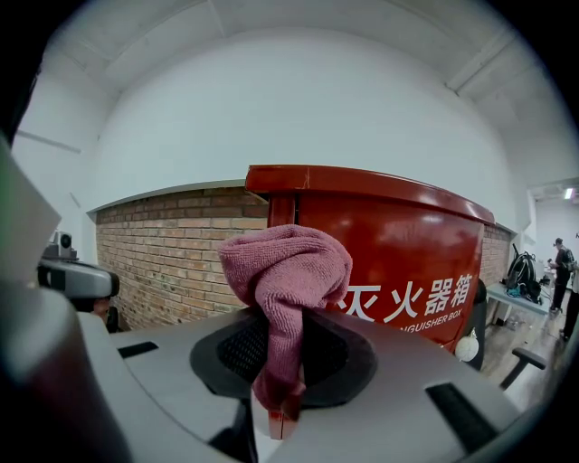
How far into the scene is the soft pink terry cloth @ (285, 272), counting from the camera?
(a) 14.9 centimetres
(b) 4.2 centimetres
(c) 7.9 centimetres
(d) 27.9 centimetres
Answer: (c) 7.9 centimetres
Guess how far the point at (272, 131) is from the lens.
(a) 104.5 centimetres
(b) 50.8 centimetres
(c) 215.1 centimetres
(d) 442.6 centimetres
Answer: (b) 50.8 centimetres
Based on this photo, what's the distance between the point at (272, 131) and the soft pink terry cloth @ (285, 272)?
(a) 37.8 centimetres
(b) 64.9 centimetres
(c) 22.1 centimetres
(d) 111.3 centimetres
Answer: (b) 64.9 centimetres
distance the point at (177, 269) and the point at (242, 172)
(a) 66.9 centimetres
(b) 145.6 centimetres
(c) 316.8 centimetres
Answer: (a) 66.9 centimetres
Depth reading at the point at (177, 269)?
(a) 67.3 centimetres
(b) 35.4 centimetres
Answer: (a) 67.3 centimetres
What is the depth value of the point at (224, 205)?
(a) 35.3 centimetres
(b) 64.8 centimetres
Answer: (b) 64.8 centimetres
